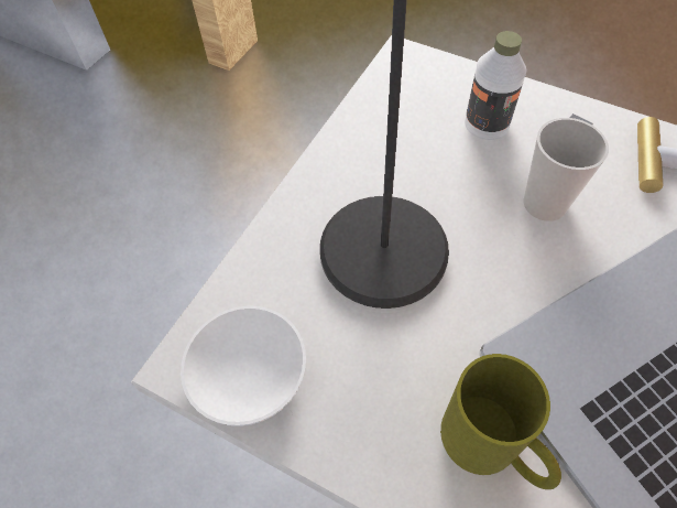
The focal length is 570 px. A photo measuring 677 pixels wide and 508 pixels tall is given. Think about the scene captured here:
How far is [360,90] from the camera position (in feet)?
2.66

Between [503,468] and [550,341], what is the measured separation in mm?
141

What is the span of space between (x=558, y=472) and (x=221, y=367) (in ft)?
1.08

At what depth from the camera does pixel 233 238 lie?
1656 millimetres

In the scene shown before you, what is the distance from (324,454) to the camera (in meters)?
0.55

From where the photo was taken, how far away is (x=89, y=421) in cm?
138.9

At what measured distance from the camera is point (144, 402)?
4.622ft

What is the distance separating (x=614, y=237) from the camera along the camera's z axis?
666 millimetres

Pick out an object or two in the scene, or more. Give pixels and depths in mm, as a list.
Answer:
- mug (500,414): 557 mm
- bowl (243,366): 591 mm
- bottle (495,88): 680 mm

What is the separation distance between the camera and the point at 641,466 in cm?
51.9

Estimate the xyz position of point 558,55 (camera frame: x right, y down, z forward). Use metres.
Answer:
(0.816, -0.735, 2.051)

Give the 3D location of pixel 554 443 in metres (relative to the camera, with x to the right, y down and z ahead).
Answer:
(0.202, 0.177, 0.533)

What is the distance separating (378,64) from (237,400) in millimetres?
530

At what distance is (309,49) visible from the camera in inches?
82.70
